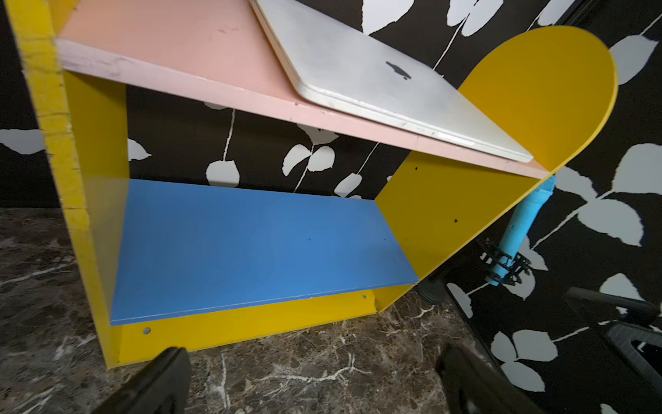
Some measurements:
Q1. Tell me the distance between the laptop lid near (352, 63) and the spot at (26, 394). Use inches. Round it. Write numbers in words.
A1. Twenty inches.

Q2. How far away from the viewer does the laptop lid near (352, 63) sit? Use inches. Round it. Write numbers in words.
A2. Nine inches.

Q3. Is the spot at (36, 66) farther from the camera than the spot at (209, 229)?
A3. No.

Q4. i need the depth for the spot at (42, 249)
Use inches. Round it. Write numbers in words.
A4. Fifteen inches.

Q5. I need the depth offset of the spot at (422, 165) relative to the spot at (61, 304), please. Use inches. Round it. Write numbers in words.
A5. Seven inches.

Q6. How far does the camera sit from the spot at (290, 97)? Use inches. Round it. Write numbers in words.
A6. Six inches.

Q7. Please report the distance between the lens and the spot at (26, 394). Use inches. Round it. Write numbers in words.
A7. Eleven inches.

